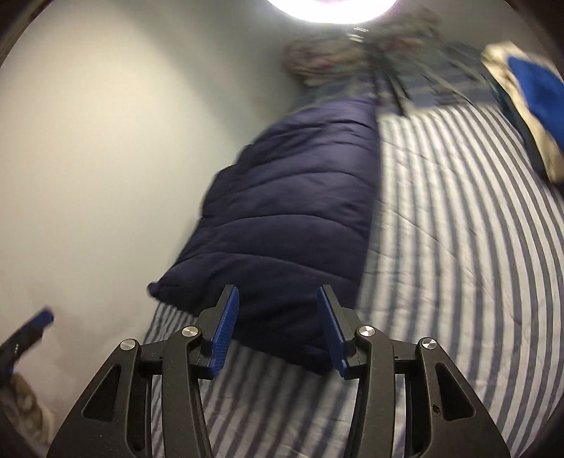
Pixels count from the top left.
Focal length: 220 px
<question>How far away from the viewer does the point at <262, 146> sit in cm? Roughly is fine.</question>
<answer>37</answer>
<question>hey which is further back, the point at <416, 223> or the point at <314, 392></question>
<answer>point at <416, 223></answer>
<question>Quick one: how much further out is the point at <144, 146> than the point at <191, 336> in cm? Roughly is fine.</question>
<answer>33</answer>
